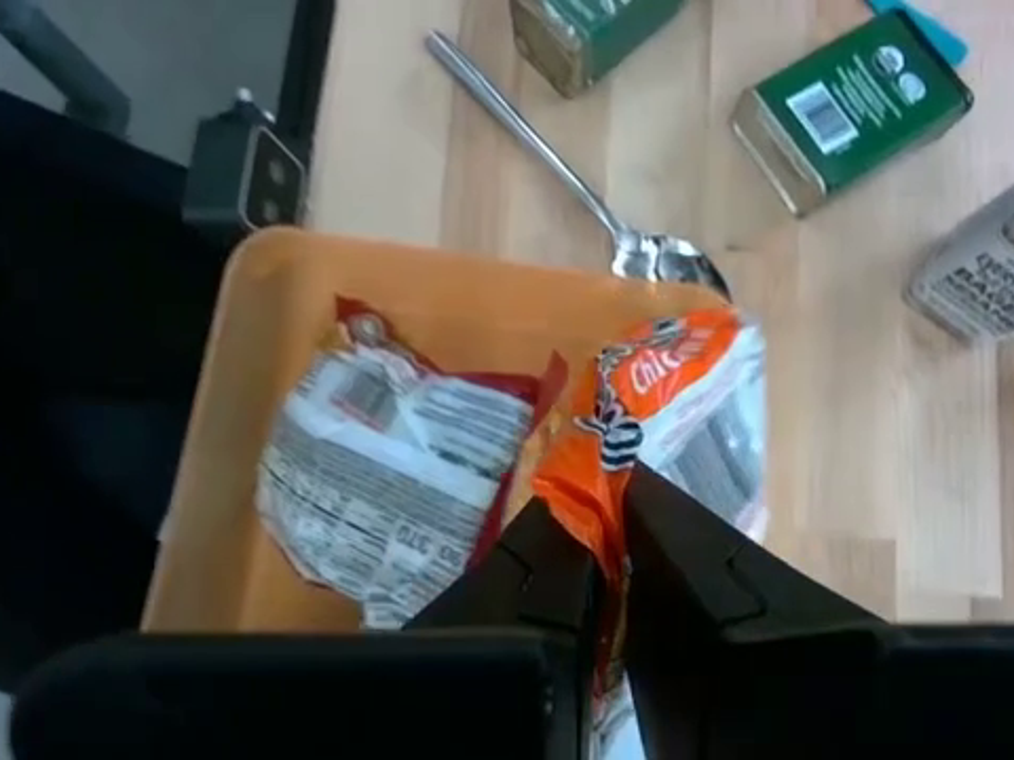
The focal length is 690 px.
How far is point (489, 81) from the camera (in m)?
0.33
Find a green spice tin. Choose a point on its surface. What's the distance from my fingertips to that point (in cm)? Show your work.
Where the fingertips would meet: pixel (615, 493), depth ≈ 10.9 cm
Green spice tin: pixel (869, 98), depth ≈ 29.2 cm
Forward = object depth − fingertip depth = 29.2 − 10.9 = 18.3 cm
Right of the fingertips ≈ 12.6 cm
Down from the fingertips ≈ -13.7 cm
Total distance = √(forward² + right² + down²) = √(18.3² + 12.6² + (-13.7)²) = 26.1 cm
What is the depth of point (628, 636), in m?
0.09
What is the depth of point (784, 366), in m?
0.30
